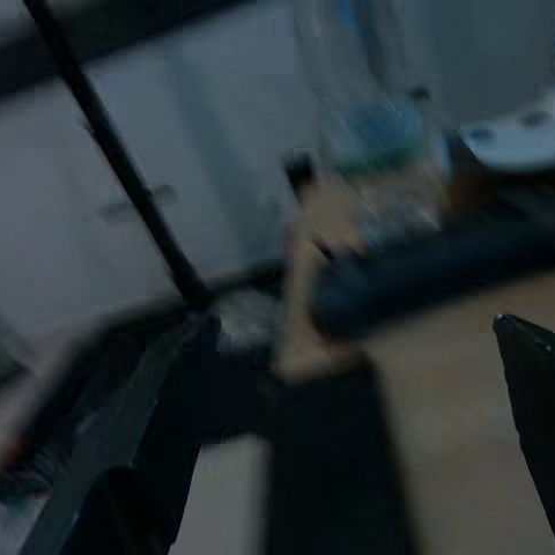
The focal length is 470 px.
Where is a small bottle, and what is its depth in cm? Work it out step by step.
Pixel: (375, 138)
Opposite edges: (319, 126), (414, 103)
Span in pixels = √((414 − 319)² + (126 − 103)²) = 98 px
Physical span ≈ 8.0 cm
Depth = focal length × physical span ÷ span in pixels = 470 × 8.0 ÷ 98 = 38.4 cm
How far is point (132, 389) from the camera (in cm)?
7.5
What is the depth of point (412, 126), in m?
0.373
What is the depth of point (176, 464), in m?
0.078
